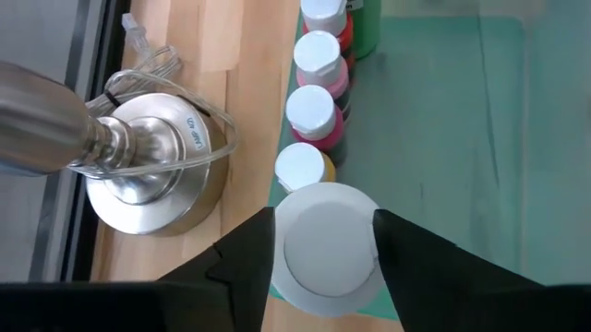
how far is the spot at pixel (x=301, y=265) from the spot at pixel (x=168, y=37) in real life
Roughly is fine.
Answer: Roughly 0.32 m
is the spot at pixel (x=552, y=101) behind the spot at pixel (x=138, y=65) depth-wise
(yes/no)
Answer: No
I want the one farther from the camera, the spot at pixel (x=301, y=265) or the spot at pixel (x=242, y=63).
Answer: The spot at pixel (x=242, y=63)
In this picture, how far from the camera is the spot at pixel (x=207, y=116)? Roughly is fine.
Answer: Roughly 0.27 m
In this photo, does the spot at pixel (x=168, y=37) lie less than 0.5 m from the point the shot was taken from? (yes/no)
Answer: Yes
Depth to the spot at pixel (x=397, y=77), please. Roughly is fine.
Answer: Roughly 0.26 m
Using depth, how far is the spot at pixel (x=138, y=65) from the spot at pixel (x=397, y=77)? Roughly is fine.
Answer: Roughly 0.25 m
